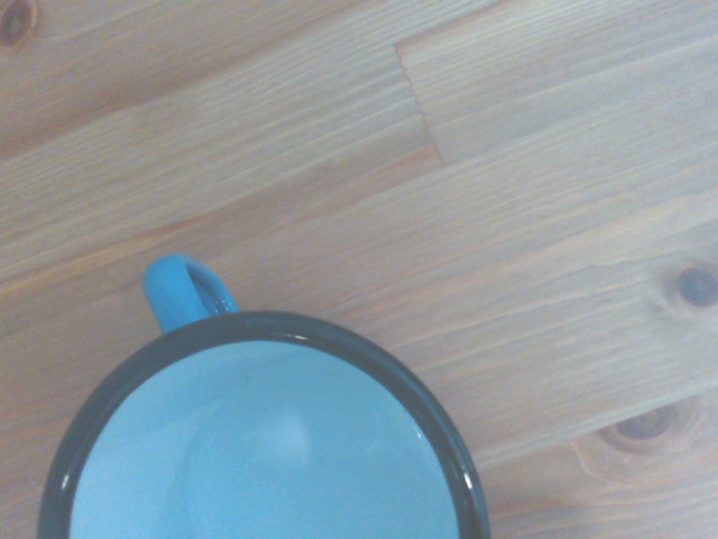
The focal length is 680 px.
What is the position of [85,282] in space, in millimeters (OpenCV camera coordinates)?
(-90, 2, 228)

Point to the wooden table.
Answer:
(539, 168)

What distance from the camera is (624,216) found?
0.214 meters

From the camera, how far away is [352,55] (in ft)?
0.755

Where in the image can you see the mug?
(264, 450)

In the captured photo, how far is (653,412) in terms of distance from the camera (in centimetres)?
20.5

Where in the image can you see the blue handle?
(185,292)

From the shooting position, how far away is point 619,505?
0.662 ft

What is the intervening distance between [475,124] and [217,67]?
0.295 feet

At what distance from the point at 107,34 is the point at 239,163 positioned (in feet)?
0.223

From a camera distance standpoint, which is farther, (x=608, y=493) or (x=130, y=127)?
(x=130, y=127)

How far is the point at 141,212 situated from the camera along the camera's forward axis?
0.753 ft

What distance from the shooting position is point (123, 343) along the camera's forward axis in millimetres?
224

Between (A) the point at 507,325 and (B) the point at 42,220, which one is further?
(B) the point at 42,220

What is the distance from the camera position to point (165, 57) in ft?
0.776

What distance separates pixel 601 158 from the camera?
217 millimetres

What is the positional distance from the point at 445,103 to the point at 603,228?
64 mm

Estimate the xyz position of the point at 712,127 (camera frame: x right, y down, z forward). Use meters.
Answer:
(0.112, -0.047, 0.215)
